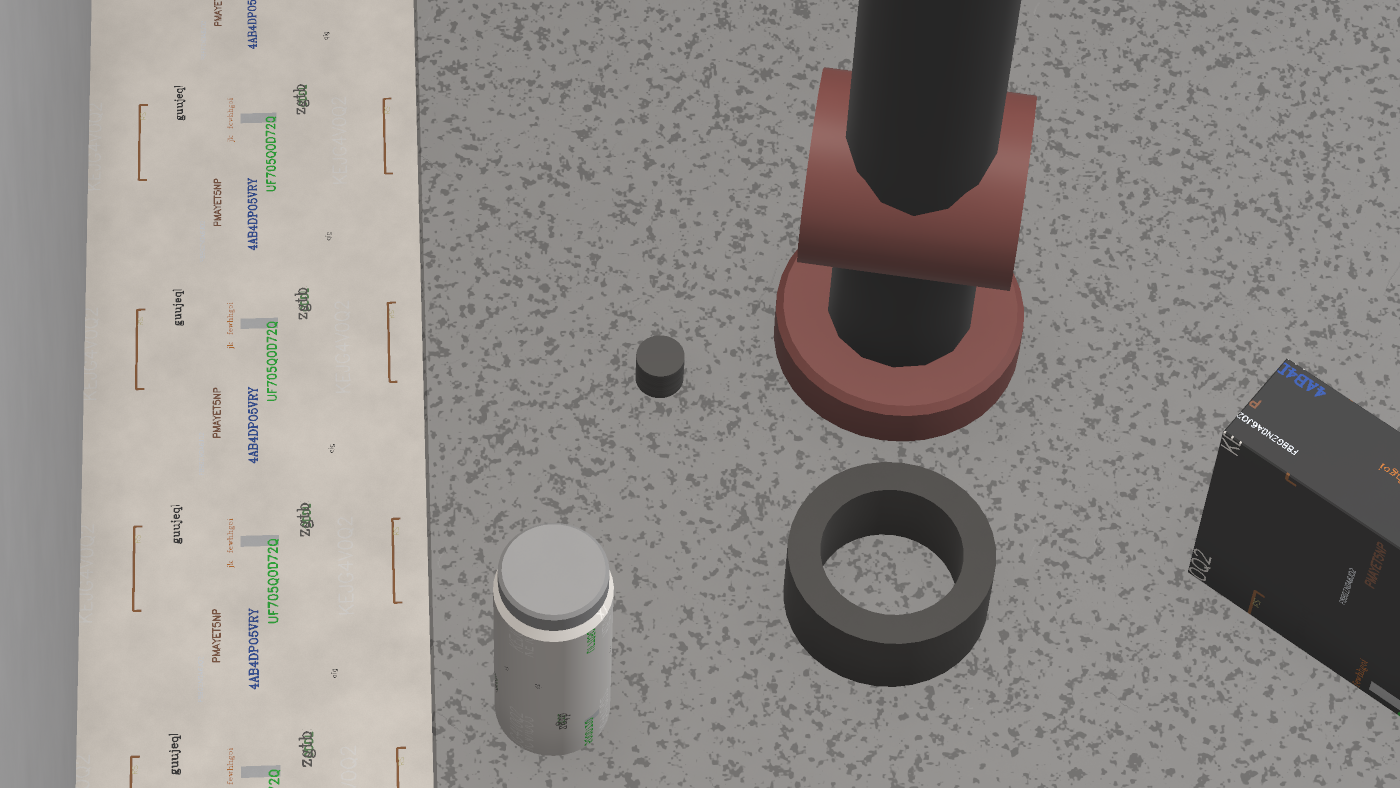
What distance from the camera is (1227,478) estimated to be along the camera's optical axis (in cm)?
235.8

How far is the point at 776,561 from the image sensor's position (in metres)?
2.450

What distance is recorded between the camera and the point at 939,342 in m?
2.464

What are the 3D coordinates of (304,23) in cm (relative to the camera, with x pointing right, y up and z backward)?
(-33.0, 30.9, -378.5)

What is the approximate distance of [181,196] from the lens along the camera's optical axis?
369.0 cm

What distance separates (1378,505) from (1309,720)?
156mm

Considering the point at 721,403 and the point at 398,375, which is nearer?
the point at 721,403

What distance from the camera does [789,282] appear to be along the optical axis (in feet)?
8.209

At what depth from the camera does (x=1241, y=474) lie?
234.6 centimetres

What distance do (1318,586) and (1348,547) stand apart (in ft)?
0.172

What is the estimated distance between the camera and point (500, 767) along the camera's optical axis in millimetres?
2380

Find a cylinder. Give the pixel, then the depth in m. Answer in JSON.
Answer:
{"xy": [659, 366], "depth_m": 2.485}

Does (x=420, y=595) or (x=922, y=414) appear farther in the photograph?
(x=420, y=595)

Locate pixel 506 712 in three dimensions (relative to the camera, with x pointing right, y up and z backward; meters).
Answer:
(-0.101, -0.166, -2.360)

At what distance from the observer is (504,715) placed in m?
2.366

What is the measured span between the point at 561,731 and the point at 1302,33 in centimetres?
64.2

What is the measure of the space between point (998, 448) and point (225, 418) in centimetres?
121.5
